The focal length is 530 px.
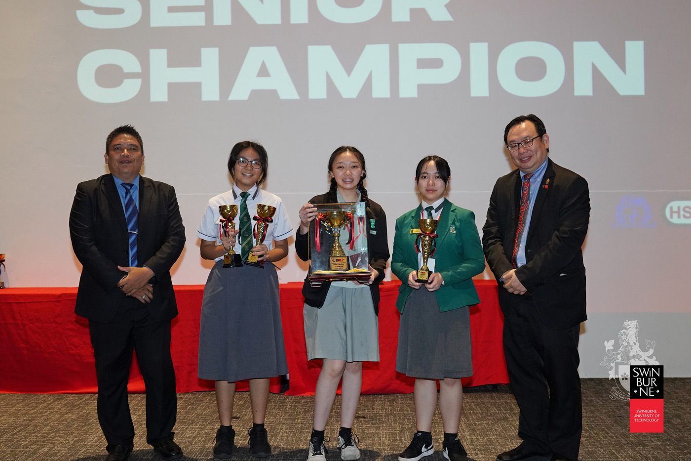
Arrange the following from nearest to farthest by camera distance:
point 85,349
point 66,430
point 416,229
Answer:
point 416,229
point 66,430
point 85,349

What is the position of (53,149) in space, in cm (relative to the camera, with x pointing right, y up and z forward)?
(-253, 70, 455)

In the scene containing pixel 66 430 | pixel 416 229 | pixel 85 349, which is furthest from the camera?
pixel 85 349

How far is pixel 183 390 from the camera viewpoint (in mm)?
4117

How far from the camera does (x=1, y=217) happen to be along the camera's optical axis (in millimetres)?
4582

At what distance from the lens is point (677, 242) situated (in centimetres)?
448

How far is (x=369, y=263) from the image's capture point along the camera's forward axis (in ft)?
9.15

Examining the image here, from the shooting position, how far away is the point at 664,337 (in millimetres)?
4480

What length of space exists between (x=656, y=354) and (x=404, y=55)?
10.9 feet

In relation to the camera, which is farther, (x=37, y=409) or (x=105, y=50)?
(x=105, y=50)

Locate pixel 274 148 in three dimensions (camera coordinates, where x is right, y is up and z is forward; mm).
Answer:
(-619, 707, 4566)

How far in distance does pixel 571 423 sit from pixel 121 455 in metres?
2.32

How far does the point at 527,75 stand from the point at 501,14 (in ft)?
1.86

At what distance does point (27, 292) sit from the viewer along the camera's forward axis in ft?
13.4

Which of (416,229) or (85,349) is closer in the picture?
(416,229)

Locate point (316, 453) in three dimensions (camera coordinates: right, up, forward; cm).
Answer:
(-15, -115, 271)

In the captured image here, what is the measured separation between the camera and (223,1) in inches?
177

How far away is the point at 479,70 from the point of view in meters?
4.51

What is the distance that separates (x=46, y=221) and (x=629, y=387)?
4.84m

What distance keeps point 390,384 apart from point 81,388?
7.88 ft

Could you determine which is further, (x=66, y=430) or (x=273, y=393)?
(x=273, y=393)

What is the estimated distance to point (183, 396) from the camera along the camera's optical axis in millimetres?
4035

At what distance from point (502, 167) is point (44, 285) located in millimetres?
4113
